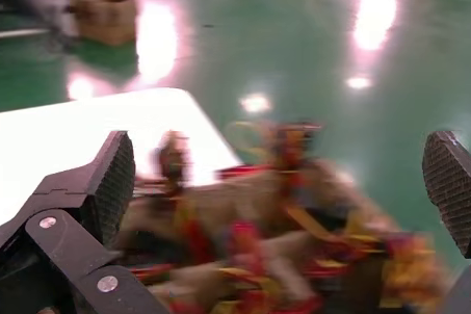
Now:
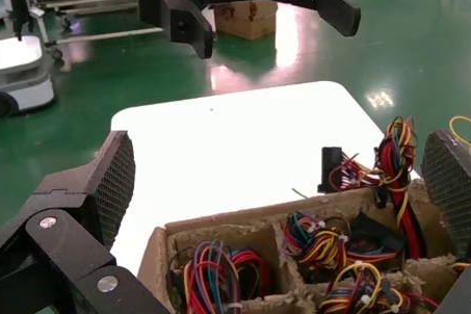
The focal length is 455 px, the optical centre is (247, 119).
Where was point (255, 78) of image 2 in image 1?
[117, 85]
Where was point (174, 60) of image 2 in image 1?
[27, 67]
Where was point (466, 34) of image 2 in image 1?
[323, 41]
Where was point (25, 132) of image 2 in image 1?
out of view
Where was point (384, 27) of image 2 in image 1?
[249, 34]
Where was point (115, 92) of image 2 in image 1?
out of view
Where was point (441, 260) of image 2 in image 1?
[218, 266]
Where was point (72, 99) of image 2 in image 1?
out of view
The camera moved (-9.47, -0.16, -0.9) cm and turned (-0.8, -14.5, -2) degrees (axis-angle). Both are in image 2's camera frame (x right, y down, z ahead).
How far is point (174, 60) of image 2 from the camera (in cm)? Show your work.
In image 1: (27, 67)
Lens distortion: small
Corrected for the turn = (27, 67) rotated by (0.8, 14.5, 2) degrees = (158, 60)
Disparity in x = 158 − 174 = -16 px
Pixels from centre = 158 − 247 = -89 px
Depth = (focal length × move right − pixels from centre × move ahead) / disparity = (455 × (-9.47) − (-89) × (-0.9)) / (-16) = (-4308.85 − 80.1) / (-16) = -4388.95 / (-16) = 274.3 cm
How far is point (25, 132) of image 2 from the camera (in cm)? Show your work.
In image 1: out of view, so can't triangulate
Estimated depth ≈ 217.3 cm
